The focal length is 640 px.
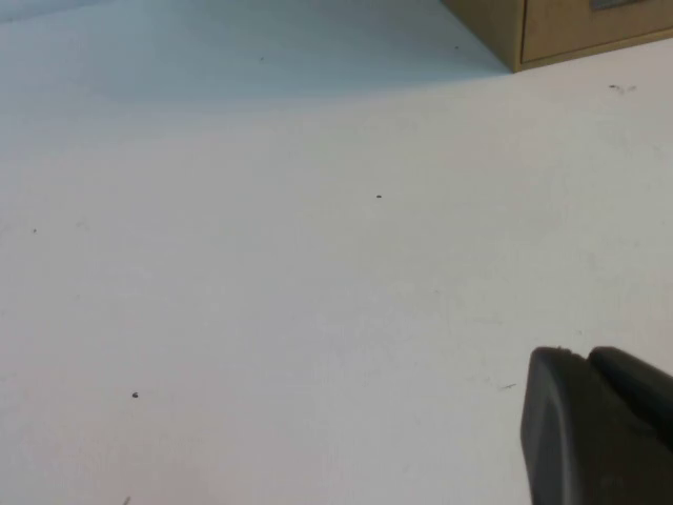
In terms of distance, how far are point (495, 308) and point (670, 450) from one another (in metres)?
0.187

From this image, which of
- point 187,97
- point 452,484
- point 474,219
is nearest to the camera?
point 452,484

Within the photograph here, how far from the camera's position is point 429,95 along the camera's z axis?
15.53 inches

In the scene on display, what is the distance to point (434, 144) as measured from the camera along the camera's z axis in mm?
356

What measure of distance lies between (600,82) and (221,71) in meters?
0.249

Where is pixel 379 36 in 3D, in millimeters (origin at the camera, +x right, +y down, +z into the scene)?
(35, -162, 460)

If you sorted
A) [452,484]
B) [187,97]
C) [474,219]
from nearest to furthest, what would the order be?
[452,484]
[474,219]
[187,97]

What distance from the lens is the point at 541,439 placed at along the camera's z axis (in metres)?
0.107

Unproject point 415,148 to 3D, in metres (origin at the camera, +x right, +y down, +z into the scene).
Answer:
(0.048, -0.063, 0.355)

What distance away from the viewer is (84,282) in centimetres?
31.1

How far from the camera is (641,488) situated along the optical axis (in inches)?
2.81

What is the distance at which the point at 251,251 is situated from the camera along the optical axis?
311 mm

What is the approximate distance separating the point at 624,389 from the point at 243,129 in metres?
0.326

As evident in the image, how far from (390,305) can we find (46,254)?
0.595 ft

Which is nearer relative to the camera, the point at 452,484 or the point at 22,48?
the point at 452,484

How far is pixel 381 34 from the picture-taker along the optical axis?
1.516 feet

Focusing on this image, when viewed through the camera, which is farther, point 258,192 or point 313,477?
point 258,192

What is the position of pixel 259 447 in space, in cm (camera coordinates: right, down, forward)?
(-2.6, 6.9, 23.6)

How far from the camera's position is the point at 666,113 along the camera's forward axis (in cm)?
35.3

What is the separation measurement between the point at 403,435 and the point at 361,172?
159mm

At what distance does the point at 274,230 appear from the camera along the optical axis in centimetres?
31.9

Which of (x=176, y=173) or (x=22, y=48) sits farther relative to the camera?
(x=22, y=48)

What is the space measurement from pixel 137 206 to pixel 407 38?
229 mm
